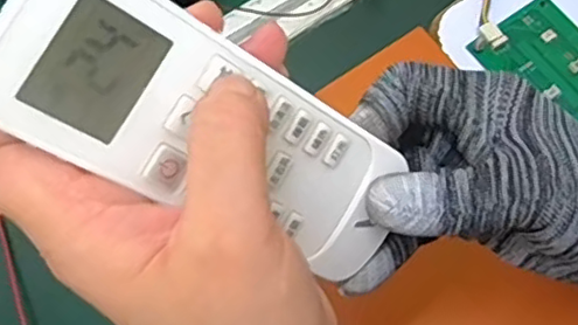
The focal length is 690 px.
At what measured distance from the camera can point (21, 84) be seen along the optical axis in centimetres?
19.8

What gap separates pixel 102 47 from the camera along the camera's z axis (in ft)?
0.677

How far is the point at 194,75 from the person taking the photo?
0.713ft

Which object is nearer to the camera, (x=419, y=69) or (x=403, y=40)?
(x=419, y=69)

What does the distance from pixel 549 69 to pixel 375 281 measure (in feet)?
0.691

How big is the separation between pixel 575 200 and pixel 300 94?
103 mm

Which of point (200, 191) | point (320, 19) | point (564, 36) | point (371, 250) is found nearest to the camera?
point (200, 191)

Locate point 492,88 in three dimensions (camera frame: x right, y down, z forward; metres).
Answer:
(0.079, -0.029, 0.261)

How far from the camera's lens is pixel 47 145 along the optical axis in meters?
0.205

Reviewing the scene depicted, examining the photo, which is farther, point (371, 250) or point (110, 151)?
point (371, 250)

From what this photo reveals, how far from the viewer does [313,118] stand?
237 millimetres

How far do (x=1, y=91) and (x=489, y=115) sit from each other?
0.167 metres

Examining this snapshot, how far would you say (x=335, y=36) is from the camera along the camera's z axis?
0.523m

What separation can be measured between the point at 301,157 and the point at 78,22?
8.4cm

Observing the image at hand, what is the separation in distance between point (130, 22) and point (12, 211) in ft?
0.208

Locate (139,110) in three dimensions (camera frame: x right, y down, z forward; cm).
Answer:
(-4.5, -1.6, 21.4)

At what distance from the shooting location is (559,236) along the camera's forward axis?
239 millimetres

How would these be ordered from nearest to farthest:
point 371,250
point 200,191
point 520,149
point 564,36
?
1. point 200,191
2. point 520,149
3. point 371,250
4. point 564,36

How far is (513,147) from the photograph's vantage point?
248mm

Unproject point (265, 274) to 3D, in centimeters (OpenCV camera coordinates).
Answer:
(-0.6, 3.0, 19.0)

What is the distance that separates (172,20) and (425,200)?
0.358ft

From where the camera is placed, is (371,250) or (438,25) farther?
(438,25)

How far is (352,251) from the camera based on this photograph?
0.880 feet
